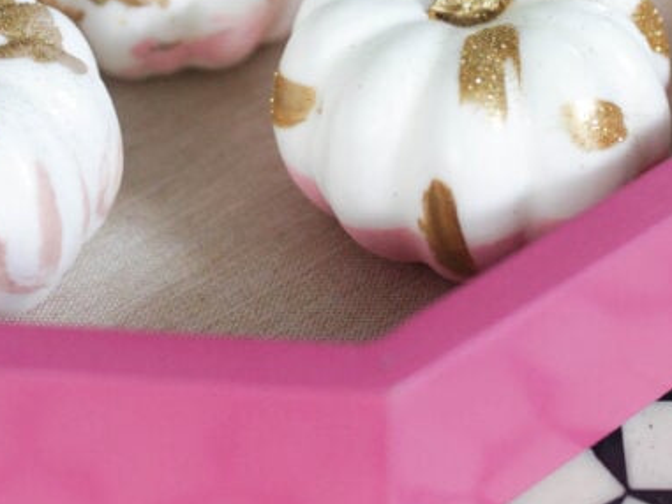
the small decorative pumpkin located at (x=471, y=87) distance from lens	52 centimeters
